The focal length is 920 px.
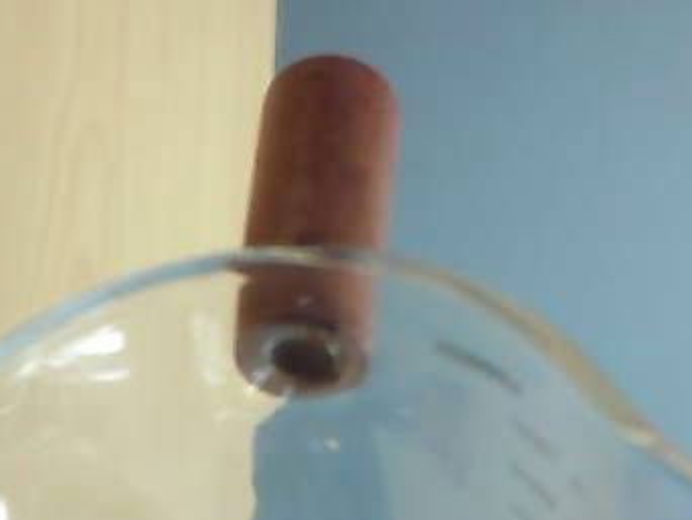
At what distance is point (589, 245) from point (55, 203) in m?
0.654

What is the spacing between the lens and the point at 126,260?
1.600 ft

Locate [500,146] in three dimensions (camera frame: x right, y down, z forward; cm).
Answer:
(17.3, -12.7, 101.6)

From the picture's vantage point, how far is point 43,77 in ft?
1.412

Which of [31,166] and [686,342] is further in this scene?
[686,342]

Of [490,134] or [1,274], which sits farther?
[490,134]

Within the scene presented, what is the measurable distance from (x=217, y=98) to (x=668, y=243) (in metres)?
0.544

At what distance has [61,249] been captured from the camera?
17.36 inches

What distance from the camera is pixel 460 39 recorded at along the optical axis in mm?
1057

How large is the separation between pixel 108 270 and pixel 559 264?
60.8 cm

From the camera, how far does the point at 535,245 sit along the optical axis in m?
0.985

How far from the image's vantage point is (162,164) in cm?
52.0

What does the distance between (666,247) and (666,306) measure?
6.1cm

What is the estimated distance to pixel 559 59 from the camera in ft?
3.285

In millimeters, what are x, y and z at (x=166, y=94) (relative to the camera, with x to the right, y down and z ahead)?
(-100, -93, 526)

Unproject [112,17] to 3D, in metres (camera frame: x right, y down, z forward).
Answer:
(-0.118, -0.124, 0.480)

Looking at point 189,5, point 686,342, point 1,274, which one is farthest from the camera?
point 686,342

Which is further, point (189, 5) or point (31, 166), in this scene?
point (189, 5)

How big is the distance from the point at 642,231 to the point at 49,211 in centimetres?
67.2

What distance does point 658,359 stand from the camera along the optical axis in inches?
36.11

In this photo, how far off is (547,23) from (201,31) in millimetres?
563

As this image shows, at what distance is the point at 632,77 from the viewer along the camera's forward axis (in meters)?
0.963

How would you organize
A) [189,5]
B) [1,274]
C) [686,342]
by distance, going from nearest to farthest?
[1,274]
[189,5]
[686,342]
